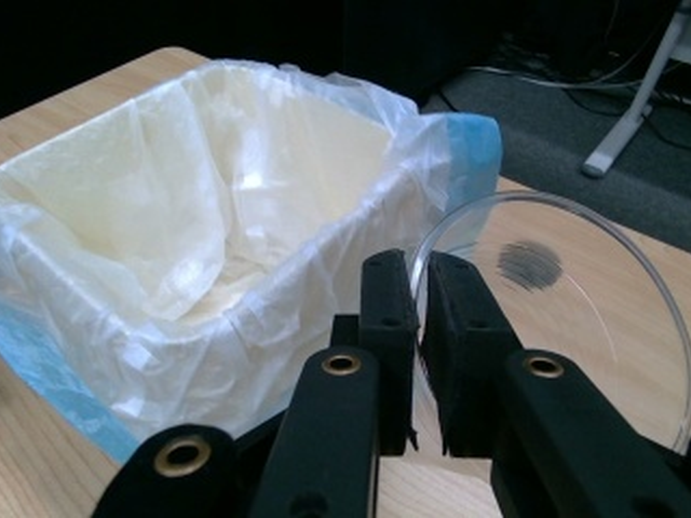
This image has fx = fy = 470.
By my estimate, point [204, 316] is 320 mm from the camera.
The distance of point [111, 337] from point [204, 316] is about 151 mm.
Between point [214, 102] and point [594, 39], the distance is 1789 mm.
Between point [335, 264] and point [156, 262], the distance is 159 mm.
